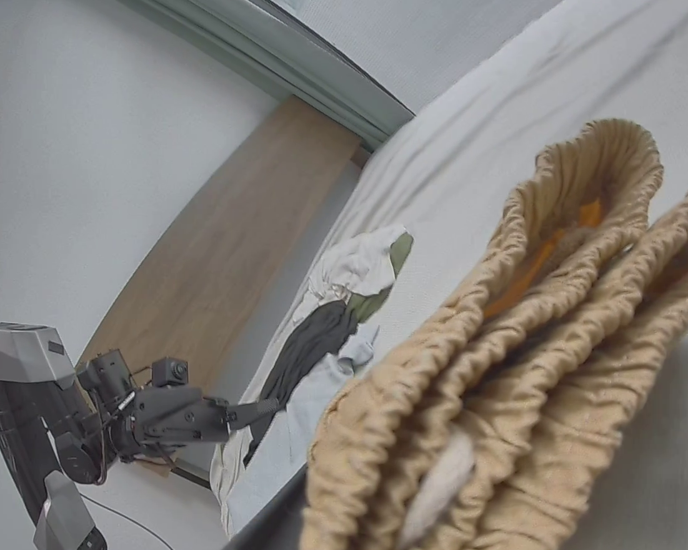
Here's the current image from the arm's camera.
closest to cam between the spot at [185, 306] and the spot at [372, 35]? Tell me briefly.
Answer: Looks like the spot at [185, 306].
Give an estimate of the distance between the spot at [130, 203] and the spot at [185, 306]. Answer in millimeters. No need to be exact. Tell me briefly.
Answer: 424 mm or so.
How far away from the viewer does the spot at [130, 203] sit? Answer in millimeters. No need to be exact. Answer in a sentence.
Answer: That's 1023 mm.
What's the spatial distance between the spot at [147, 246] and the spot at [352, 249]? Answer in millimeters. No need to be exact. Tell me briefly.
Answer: roughly 773 mm
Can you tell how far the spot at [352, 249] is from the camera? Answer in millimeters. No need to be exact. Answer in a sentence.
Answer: The depth is 661 mm.
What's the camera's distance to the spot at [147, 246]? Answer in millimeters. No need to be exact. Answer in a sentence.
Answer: The spot at [147, 246] sits about 1019 mm away.
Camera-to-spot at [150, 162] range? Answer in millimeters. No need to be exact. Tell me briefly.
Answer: About 1085 mm from the camera.
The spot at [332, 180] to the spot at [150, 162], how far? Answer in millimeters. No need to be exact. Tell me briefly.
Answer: Roughly 713 mm in a straight line.
